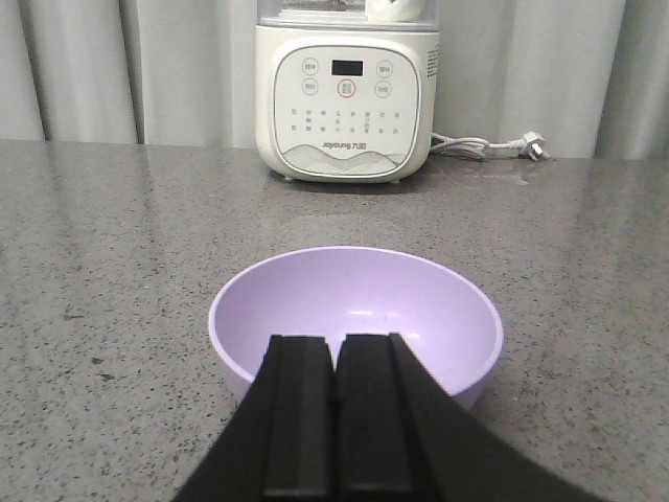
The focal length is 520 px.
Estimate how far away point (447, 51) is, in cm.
69.0
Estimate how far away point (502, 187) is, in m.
0.603
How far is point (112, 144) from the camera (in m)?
0.728
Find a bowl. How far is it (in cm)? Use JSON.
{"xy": [332, 292], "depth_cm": 29.7}
